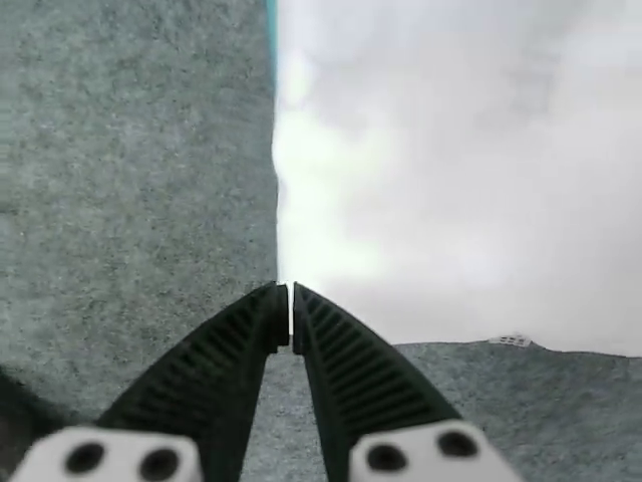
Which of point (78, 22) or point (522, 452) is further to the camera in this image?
point (522, 452)

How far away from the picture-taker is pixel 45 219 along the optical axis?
205 mm

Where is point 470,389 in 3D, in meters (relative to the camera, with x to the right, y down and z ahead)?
(0.078, 0.078, 0.232)

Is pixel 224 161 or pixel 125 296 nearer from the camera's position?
pixel 224 161

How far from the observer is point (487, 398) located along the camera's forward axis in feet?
0.768

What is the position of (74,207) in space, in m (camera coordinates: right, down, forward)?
(-0.106, -0.013, 0.202)

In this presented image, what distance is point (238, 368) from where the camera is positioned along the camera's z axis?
9.7cm

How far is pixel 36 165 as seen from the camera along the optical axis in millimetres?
195

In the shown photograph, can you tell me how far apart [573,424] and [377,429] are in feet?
0.685

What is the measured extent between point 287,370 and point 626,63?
0.190m

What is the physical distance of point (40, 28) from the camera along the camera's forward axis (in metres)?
0.174

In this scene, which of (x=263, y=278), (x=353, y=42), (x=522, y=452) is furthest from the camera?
(x=522, y=452)

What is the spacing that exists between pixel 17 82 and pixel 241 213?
10.2 cm

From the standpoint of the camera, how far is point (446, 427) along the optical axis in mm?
79

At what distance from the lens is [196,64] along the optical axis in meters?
0.176

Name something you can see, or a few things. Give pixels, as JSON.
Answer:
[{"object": "folded white shirt", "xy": [452, 151]}]

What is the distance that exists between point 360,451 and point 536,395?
0.641 ft

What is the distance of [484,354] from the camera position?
223mm
